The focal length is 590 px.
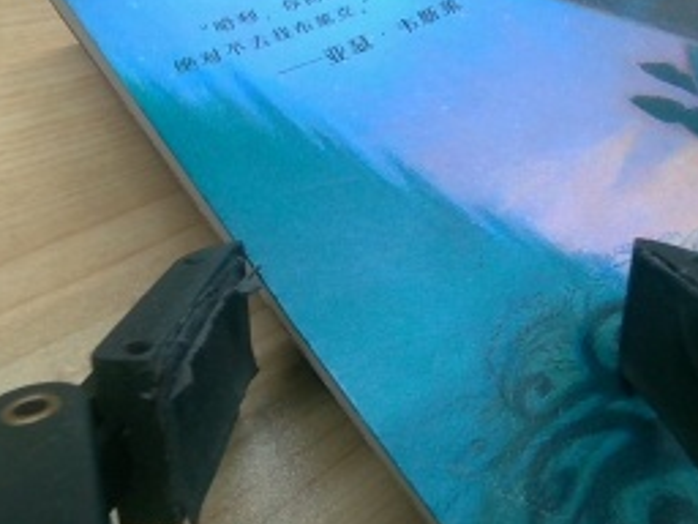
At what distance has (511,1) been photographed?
145mm

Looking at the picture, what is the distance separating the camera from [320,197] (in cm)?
9.9

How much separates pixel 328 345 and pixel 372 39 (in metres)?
0.072

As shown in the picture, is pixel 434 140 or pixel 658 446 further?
pixel 434 140

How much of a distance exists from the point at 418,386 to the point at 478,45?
0.278 feet

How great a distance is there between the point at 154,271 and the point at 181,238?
0.010m

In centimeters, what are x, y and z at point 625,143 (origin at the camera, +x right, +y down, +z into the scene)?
(5.9, -2.5, 12.3)

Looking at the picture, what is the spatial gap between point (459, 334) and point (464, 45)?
7.4 centimetres

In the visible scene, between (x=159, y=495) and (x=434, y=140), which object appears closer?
(x=159, y=495)

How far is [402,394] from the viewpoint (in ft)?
0.278

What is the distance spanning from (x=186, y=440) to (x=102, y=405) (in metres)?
0.011

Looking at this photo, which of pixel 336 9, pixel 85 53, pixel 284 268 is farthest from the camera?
pixel 85 53

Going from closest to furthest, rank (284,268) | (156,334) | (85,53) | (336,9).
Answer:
1. (156,334)
2. (284,268)
3. (336,9)
4. (85,53)

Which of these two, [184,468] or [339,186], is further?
[339,186]

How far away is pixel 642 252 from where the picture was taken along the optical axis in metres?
0.086

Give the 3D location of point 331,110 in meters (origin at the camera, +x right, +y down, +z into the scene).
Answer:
(-0.003, -0.028, 0.111)

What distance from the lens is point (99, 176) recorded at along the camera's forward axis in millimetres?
145

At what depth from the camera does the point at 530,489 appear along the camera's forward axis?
0.080 meters

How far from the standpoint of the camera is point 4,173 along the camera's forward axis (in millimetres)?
140

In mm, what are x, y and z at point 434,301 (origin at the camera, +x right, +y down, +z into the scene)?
(13, 6, 92)

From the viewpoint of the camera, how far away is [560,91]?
12.9 cm

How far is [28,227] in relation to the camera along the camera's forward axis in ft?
0.442
